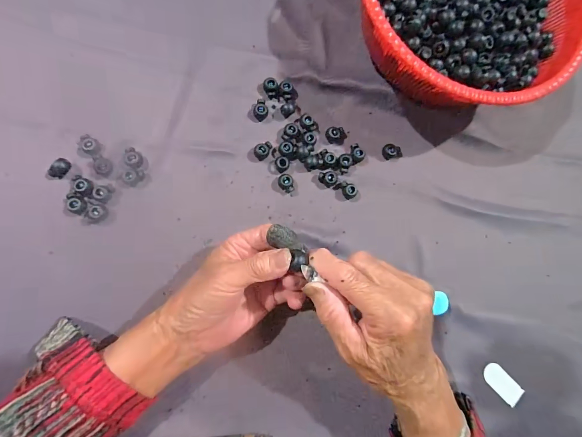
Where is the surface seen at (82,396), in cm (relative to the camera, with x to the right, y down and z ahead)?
(-15.1, 12.9, 22.8)

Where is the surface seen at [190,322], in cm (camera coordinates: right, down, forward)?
(-7.6, 7.8, 23.9)

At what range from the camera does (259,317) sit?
27.0 cm

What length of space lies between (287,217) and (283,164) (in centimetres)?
5.3

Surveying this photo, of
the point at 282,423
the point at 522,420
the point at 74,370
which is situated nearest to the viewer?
the point at 74,370

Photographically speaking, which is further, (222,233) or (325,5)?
(325,5)

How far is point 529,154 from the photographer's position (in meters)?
0.370

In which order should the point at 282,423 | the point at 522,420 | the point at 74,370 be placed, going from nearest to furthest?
the point at 74,370 → the point at 282,423 → the point at 522,420

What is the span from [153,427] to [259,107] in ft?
1.034

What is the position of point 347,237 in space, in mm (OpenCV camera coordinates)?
(58, 20, 326)

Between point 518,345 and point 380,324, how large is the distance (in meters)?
0.247

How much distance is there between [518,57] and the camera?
29.5 centimetres

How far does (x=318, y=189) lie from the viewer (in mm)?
333

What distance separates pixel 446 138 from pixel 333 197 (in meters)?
0.149

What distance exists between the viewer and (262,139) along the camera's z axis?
0.329 m

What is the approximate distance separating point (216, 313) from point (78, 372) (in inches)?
4.31

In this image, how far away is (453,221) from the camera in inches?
13.70

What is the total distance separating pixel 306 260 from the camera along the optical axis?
9.08 inches

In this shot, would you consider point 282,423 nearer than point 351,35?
Yes

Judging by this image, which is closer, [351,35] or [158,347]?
[158,347]

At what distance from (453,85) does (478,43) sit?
63mm

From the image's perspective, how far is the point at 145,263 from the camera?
11.75 inches

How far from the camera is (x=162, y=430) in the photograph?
0.283 m
